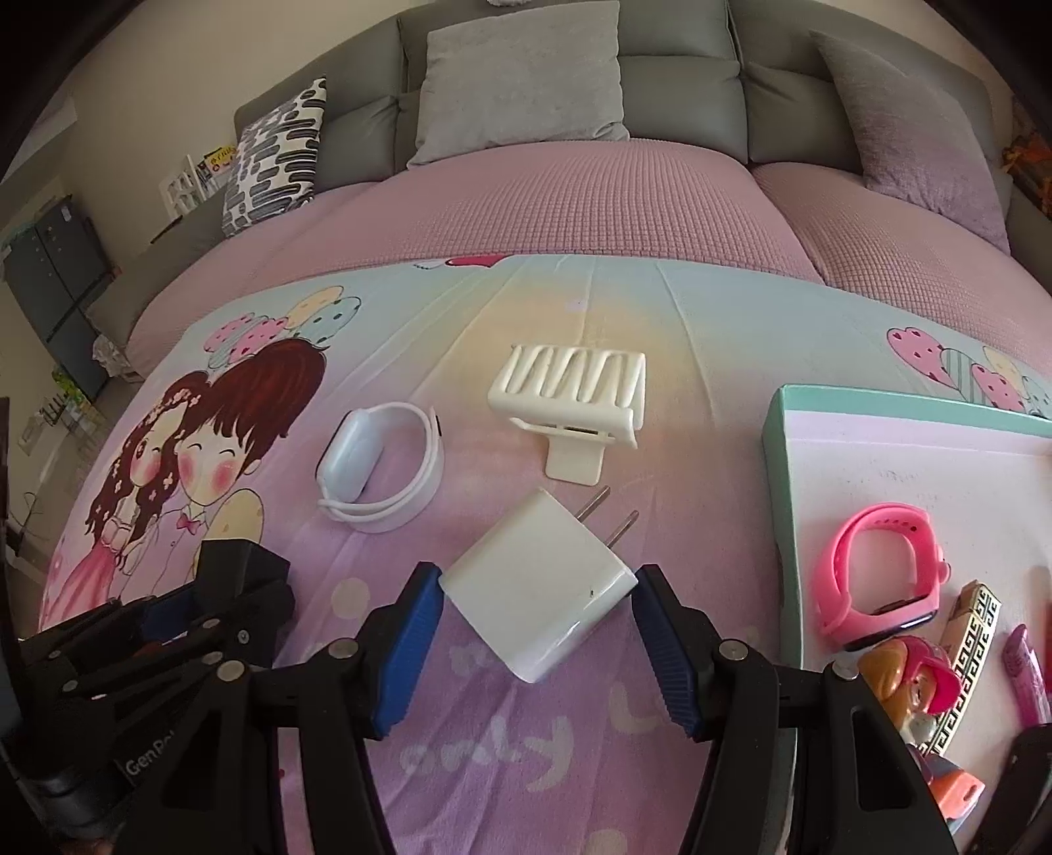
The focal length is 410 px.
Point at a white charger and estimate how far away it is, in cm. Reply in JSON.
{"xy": [534, 586], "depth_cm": 10.3}
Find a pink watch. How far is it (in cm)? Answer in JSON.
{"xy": [849, 627], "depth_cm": 8.8}
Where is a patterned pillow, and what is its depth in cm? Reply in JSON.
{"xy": [275, 162], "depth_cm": 61.7}
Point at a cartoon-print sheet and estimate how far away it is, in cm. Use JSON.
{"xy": [560, 764], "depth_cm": 10.3}
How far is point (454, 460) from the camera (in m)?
0.175
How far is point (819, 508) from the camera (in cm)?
12.8
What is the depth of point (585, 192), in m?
0.349
